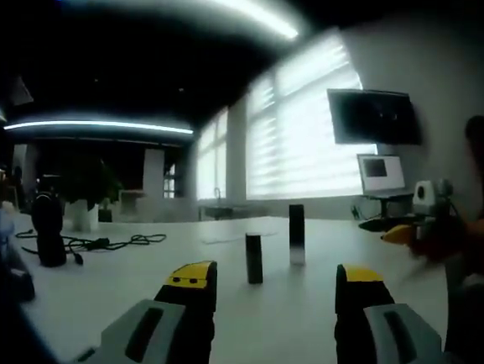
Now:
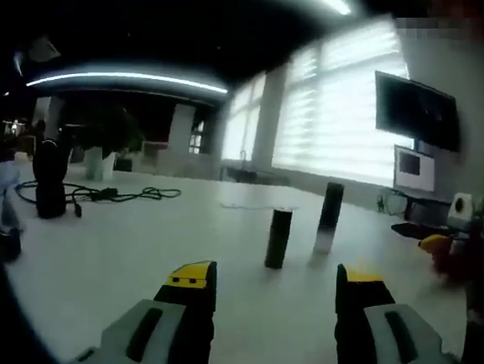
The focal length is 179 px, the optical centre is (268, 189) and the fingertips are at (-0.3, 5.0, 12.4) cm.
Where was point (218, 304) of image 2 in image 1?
[218, 305]
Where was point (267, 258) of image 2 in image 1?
[248, 276]
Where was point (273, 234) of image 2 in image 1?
[249, 256]
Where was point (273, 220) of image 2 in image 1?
[246, 244]
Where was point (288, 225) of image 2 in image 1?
[259, 246]
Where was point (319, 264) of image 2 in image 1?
[297, 275]
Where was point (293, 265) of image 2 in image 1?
[272, 278]
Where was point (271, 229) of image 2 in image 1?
[246, 252]
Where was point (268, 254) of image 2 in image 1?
[248, 272]
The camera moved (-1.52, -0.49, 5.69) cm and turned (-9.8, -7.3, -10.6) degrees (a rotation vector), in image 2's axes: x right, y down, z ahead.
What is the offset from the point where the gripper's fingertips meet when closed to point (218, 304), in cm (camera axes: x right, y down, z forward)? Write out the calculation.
Match in image 1: (218, 305)
Lens distortion: too large to triangulate
Estimated depth ≈ 14.0 cm
Right of the camera ≈ -4.8 cm
Down from the camera ≈ 11.1 cm
Offset = (right, down, depth) − fingertips = (-4.8, 11.1, 14.0) − (-0.3, 5.0, 12.4) = (-4.5, 6.1, 1.6) cm
Between the fingers? no
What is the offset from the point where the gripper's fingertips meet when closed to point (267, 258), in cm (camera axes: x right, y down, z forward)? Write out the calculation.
Match in image 1: (248, 276)
Lens distortion: too large to triangulate
Estimated depth ≈ 22.2 cm
Right of the camera ≈ -0.2 cm
Down from the camera ≈ 9.1 cm
Offset = (right, down, depth) − fingertips = (-0.2, 9.1, 22.2) − (-0.3, 5.0, 12.4) = (0.1, 4.1, 9.8) cm
Between the fingers? no
